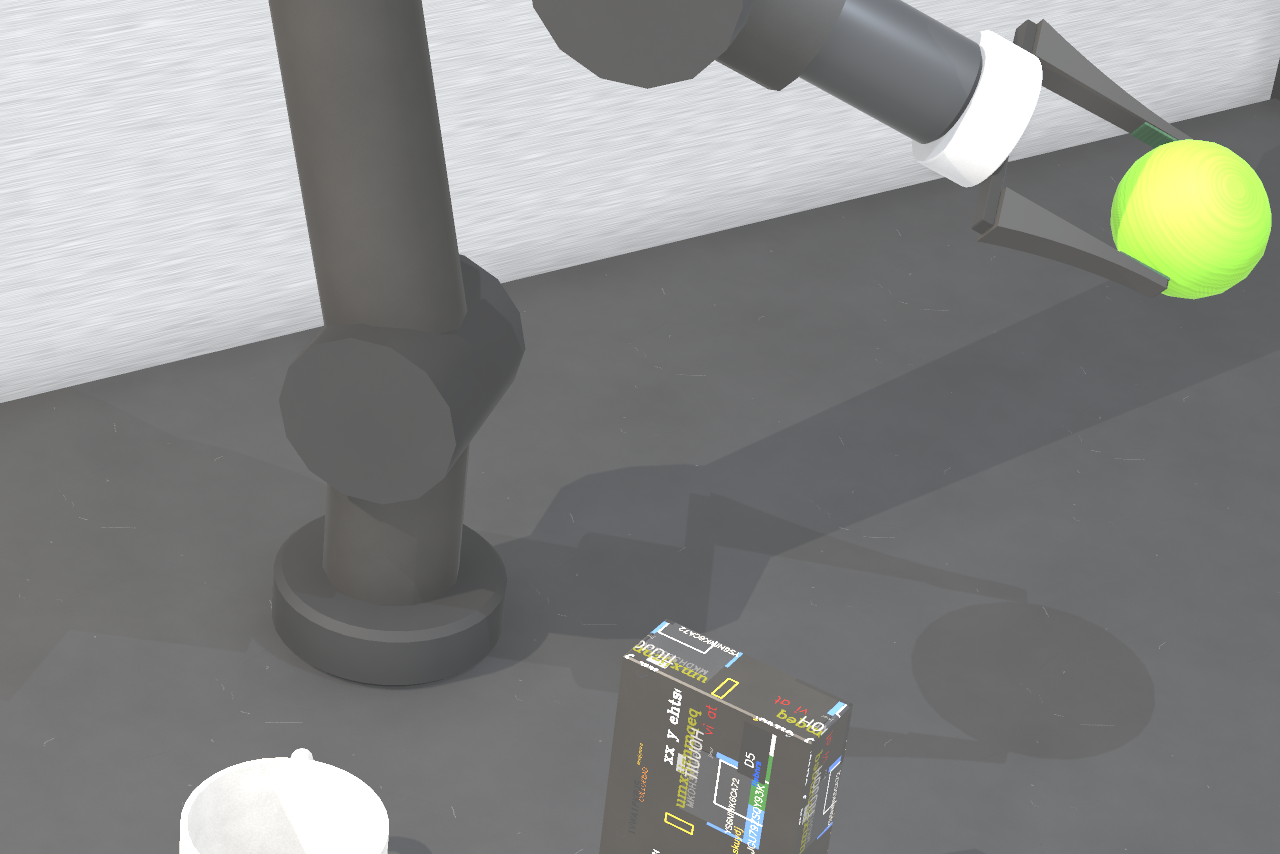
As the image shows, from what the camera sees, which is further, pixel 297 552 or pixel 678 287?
pixel 678 287

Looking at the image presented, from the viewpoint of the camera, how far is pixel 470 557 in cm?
161.2

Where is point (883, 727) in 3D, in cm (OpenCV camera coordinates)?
(12.5, 15.4, 158.3)

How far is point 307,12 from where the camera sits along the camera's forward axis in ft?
4.63

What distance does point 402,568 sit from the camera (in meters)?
1.56

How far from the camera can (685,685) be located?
52.12 inches

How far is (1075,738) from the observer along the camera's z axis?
1.59 m

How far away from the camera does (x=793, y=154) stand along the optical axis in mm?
2020

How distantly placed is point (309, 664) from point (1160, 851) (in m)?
0.44

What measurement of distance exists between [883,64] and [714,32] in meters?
0.09

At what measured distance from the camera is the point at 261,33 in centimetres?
173.3

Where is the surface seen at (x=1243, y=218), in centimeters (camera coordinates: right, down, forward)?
(26.1, -9.0, 133.5)

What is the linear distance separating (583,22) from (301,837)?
399 mm

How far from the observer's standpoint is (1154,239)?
1337 mm

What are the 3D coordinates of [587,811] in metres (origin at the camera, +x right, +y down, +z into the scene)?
(-0.026, 0.187, 1.503)

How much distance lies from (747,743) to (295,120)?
0.37m

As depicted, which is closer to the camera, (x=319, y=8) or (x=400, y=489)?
(x=319, y=8)

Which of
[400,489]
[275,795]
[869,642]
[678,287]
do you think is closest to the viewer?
[275,795]

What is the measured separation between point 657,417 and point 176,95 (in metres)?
0.34

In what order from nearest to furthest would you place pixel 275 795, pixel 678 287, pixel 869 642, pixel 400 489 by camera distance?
pixel 275 795 < pixel 400 489 < pixel 869 642 < pixel 678 287

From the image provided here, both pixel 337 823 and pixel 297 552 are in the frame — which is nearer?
pixel 337 823

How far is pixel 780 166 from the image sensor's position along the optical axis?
2.02 metres

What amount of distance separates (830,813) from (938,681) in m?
0.28
